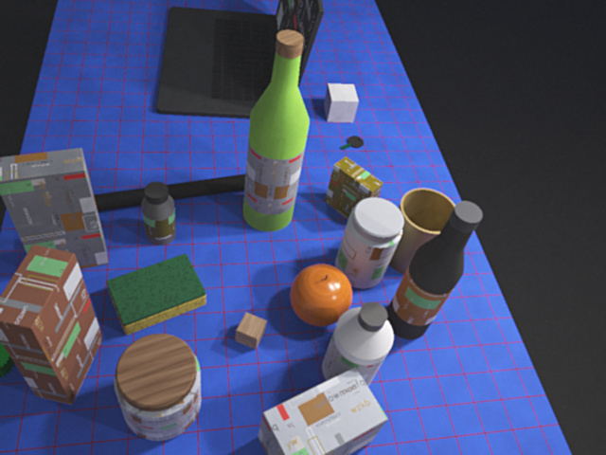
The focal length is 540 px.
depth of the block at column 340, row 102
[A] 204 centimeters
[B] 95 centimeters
[B] 95 centimeters
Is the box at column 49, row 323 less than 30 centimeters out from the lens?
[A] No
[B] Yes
[A] No
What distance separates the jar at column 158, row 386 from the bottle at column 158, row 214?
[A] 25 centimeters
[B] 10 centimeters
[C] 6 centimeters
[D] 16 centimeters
[A] 25 centimeters
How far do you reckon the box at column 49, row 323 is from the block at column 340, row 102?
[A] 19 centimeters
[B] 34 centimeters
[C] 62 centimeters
[C] 62 centimeters
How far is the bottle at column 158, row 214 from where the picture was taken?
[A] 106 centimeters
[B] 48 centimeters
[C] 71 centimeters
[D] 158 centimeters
[C] 71 centimeters
